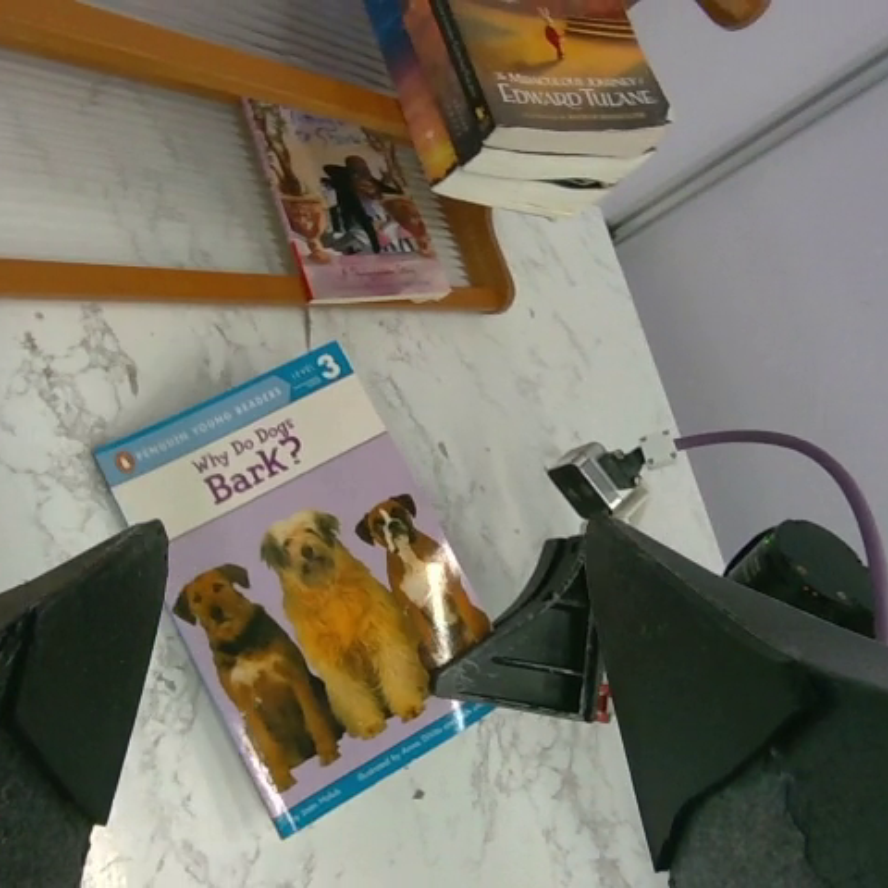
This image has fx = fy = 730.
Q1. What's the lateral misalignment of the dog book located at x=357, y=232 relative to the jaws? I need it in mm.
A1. 16 millimeters left

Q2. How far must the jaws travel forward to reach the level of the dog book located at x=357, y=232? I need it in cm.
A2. approx. 39.2 centimeters

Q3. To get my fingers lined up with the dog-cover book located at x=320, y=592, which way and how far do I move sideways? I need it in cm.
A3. 3.2 centimeters left

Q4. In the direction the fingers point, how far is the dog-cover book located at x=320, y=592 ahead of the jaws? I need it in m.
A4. approx. 0.109 meters

